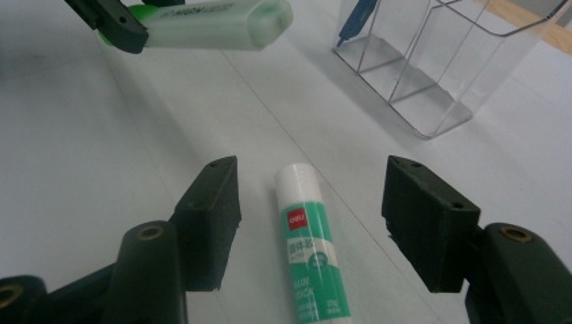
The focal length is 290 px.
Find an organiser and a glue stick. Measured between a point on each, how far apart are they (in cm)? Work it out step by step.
Organiser: pixel (433, 50), depth ≈ 18.2 cm
Glue stick: pixel (323, 307), depth ≈ 12.9 cm
Offset across the image ≈ 15.3 cm
Depth offset = 18.2 − 12.9 = 5.3 cm
Total distance = √(offset across the image² + depth offset²) = √(15.3² + 5.3²) = 16.2 cm
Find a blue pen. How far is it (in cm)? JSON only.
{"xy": [362, 15], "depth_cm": 24.6}
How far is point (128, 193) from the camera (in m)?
0.182
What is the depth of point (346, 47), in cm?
26.6
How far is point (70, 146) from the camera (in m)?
0.200
